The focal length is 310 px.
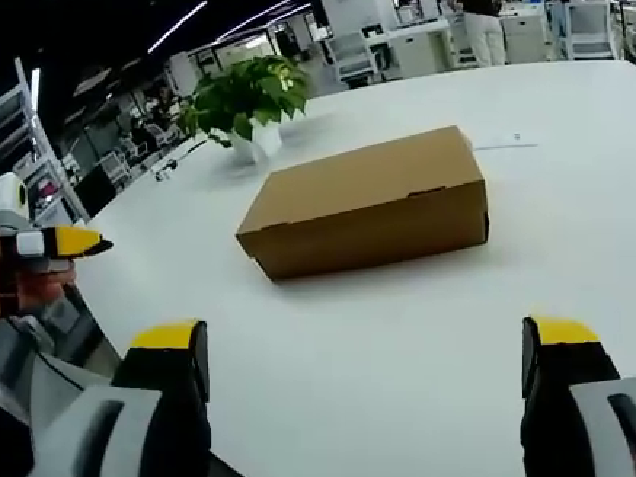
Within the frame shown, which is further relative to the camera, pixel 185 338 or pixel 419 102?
pixel 419 102

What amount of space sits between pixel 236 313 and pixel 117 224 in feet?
3.10

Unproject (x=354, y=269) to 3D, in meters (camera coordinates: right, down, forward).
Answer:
(0.045, 0.040, 0.384)

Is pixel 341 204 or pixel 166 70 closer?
pixel 341 204

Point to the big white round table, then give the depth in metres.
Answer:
(595, 239), 0.239 metres

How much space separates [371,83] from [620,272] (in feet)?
11.65

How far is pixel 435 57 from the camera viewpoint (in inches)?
101.49

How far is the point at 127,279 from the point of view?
0.63 meters

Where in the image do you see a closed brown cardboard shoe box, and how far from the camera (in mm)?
(366, 204), 313 mm

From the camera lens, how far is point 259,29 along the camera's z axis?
520.2cm

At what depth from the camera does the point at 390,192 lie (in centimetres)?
31.1

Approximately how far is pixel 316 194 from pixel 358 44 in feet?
10.62

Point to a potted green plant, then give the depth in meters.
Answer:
(246, 105), 0.714 meters

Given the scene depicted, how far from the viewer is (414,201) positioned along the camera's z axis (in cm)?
29.5

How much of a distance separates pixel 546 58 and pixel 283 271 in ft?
9.91

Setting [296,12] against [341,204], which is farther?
[296,12]

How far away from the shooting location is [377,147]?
0.41 m

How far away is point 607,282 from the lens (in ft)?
0.66

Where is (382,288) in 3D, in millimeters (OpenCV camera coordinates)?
(72, 59, 344)

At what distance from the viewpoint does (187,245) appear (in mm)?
636
